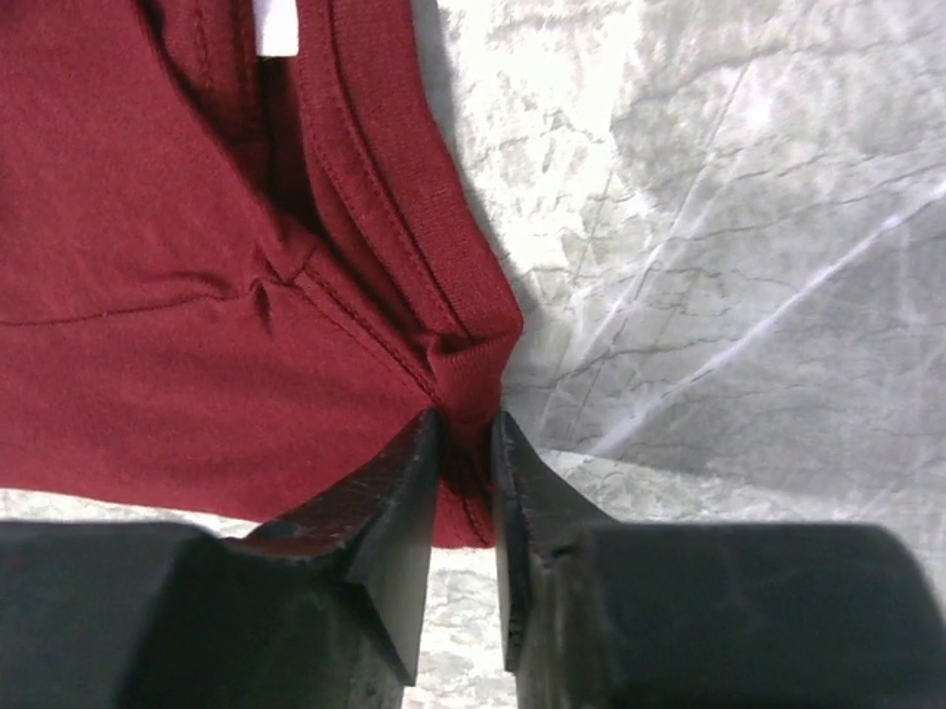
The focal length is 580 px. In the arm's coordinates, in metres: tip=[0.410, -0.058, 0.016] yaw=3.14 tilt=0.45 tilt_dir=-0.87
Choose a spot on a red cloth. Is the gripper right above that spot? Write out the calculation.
Red cloth: pixel (252, 273)
Going straight down, the gripper lands at: (463, 423)
Offset right in the image ≈ -0.049 m
Offset up in the image ≈ 0.038 m
Image right, in the arm's axes = (cos(yaw), sin(yaw)) = (cos(3.14), sin(3.14)) = (-1.000, 0.002)
Image up, in the arm's axes = (-sin(yaw), cos(yaw)) = (-0.002, -1.000)
Move = offset right × image right + offset up × image up = -0.049 × (-1.000, 0.002) + 0.038 × (-0.002, -1.000) = (0.049, -0.038) m
New position = tip + move = (0.410, -0.058) + (0.049, -0.038) = (0.459, -0.096) m
Distance to move = √(0.049² + (-0.038)²) = 0.062 m
Lined up (within 0.02 m)? 0.062 ≥ 0.02, so no
